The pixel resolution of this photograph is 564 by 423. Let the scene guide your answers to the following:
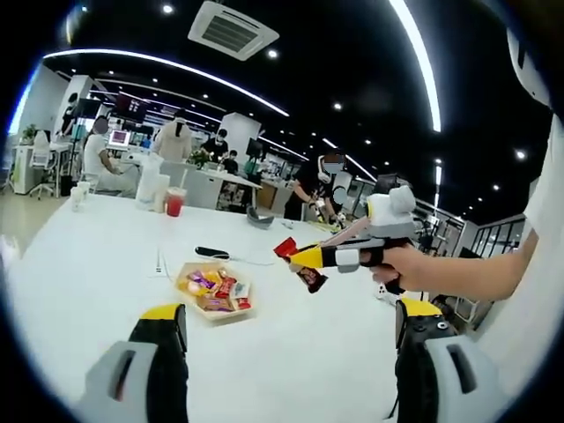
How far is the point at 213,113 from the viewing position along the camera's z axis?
5.244 metres

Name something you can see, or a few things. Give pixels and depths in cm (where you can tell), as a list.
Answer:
- white counter (79,264)
- red snack packet (311,279): 27.4 cm

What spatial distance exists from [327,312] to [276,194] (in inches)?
179.69

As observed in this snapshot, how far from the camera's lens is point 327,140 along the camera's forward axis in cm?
515.6

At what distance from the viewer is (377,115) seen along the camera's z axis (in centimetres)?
298.9

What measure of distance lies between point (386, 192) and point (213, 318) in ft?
6.782

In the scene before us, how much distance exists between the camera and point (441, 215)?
14.818 feet

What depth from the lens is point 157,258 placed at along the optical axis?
0.434 metres

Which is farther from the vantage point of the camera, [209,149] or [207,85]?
[207,85]

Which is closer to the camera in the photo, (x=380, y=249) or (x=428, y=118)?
(x=380, y=249)

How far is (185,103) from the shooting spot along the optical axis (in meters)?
4.739

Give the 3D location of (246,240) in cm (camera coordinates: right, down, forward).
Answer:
(-18.8, 10.3, 82.3)

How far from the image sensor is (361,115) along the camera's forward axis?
10.781 ft

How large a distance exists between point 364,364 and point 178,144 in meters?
2.542

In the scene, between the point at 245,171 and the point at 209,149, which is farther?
the point at 245,171

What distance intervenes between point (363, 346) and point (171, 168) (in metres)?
1.644

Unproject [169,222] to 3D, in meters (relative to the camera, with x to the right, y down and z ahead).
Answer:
(-0.504, 0.022, 0.679)

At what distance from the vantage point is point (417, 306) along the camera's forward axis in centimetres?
8.3
